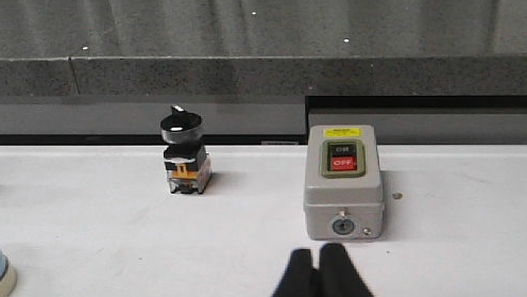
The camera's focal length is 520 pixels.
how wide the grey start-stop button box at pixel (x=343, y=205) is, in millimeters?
Something like 55 millimeters.
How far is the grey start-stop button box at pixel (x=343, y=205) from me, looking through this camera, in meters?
Its depth is about 0.377 meters.
